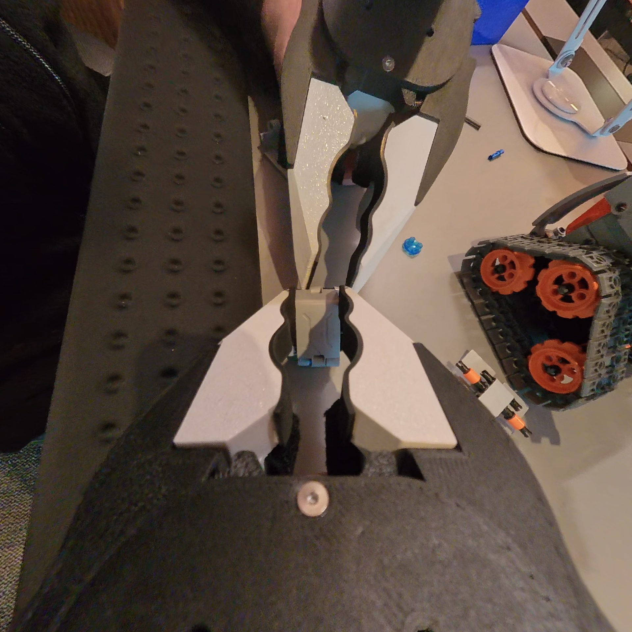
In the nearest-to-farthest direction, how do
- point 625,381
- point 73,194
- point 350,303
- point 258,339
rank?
point 258,339 < point 350,303 < point 73,194 < point 625,381

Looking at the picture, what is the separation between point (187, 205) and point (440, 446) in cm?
18.4

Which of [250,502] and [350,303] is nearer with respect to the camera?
[250,502]

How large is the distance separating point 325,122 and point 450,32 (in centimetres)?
7.0

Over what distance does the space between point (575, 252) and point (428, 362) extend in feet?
0.46

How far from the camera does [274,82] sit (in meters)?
0.25

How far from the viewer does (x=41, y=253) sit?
164 millimetres

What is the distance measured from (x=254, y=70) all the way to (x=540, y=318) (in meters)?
0.33

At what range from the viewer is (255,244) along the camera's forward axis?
177mm

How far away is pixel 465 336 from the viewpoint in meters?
0.20

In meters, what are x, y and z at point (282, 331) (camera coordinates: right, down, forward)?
(-0.013, 0.006, 0.102)

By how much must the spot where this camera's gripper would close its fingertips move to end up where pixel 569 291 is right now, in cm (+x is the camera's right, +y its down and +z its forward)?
(15.7, 0.0, 1.2)

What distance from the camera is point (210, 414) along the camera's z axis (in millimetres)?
69

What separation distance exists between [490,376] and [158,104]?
0.30 metres

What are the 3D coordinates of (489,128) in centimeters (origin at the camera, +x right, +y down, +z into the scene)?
(20.8, -22.6, 31.9)

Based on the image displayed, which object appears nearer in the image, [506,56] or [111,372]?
[111,372]

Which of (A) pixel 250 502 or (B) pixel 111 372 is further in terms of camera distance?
(B) pixel 111 372

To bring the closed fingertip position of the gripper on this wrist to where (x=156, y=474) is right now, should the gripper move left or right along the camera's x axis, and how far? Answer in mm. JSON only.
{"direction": "left", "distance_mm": 34}

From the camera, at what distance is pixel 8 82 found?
121mm

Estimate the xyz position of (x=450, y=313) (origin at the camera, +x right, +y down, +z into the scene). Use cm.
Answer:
(10.6, -0.2, 20.9)

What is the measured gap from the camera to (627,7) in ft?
4.43

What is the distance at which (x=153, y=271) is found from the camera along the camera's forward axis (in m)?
0.15

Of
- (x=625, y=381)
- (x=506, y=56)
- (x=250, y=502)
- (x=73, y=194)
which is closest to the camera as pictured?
(x=250, y=502)

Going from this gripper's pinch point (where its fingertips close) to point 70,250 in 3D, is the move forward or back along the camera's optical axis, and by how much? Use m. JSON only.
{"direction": "forward", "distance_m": 0.022}

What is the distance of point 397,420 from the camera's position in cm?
6.8

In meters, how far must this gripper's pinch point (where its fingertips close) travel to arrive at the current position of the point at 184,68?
0.22

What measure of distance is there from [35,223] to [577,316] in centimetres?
33.7
